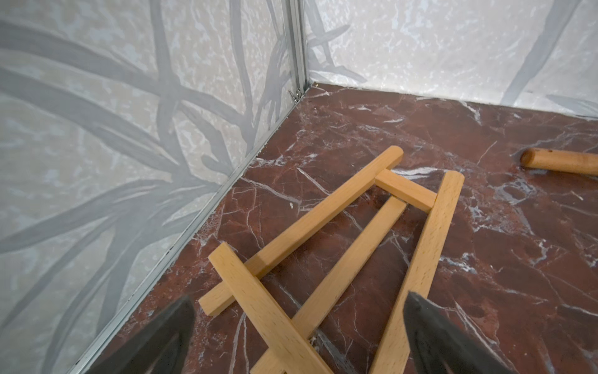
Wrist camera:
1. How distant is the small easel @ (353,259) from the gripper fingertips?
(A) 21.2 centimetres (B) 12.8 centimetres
B
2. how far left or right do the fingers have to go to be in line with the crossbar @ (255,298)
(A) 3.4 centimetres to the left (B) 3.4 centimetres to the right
A
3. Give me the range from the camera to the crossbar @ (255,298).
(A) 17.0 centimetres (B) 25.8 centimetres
A
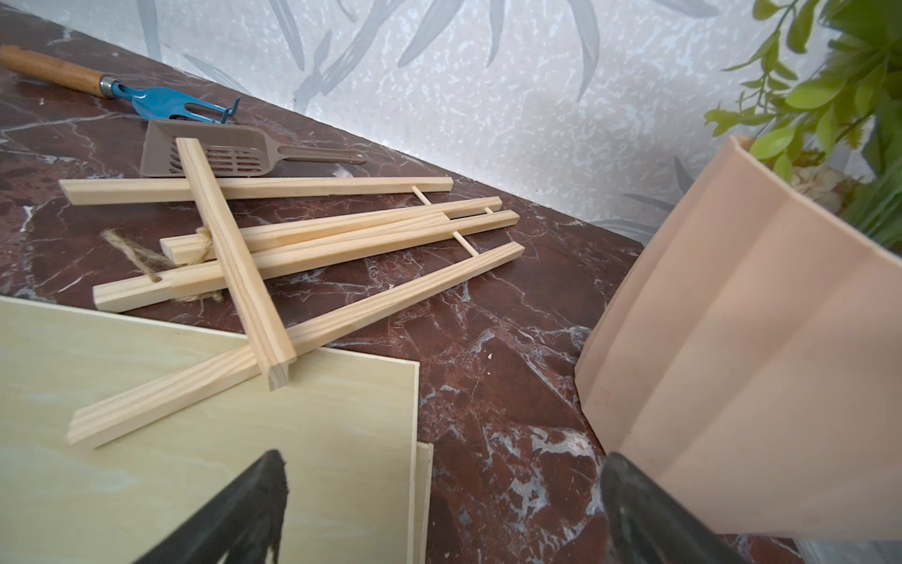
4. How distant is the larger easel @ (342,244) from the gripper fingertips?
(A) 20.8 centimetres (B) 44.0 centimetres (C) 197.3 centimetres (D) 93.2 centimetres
A
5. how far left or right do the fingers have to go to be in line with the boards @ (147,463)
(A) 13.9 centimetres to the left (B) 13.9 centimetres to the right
A
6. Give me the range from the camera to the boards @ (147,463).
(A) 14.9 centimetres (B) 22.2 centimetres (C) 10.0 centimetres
A
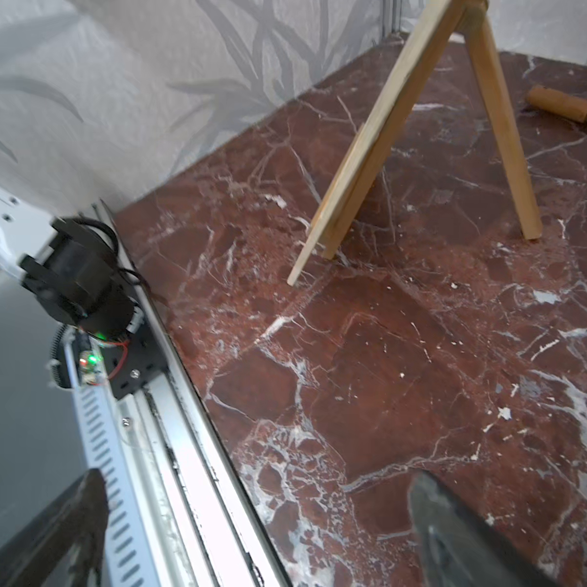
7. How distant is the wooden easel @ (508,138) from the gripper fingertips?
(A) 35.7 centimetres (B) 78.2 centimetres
A
